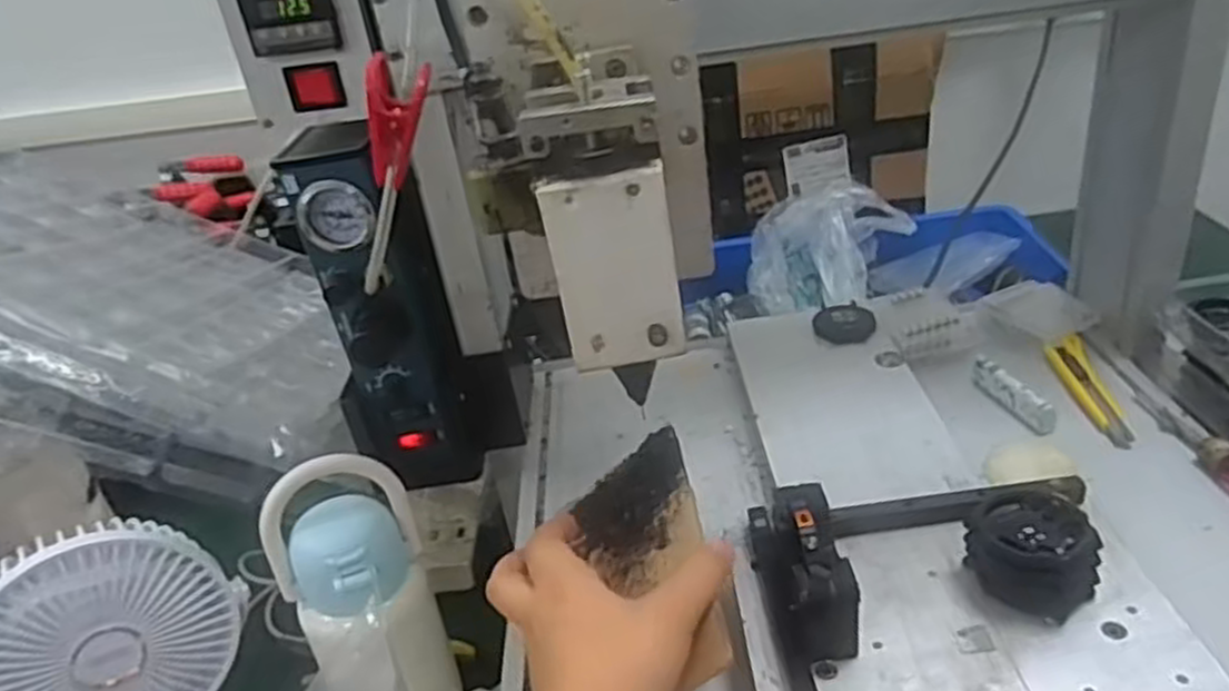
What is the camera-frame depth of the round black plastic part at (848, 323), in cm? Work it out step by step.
Edges: (812, 330), (876, 319)
Real size across the line of sight ≈ 5.2 cm
Size in pixels = √((876 - 812)² + (330 - 319)²) = 65 px
Focal length ≈ 870 px
Depth = focal length · real size / size in pixels = 870 · 5.2 / 65 = 69.6 cm
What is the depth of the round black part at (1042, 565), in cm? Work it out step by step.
Edges: (963, 558), (1101, 558)
Real size across the line of sight ≈ 6.6 cm
Size in pixels = 1101 - 963 = 138 px
Depth = focal length · real size / size in pixels = 870 · 6.6 / 138 = 41.6 cm
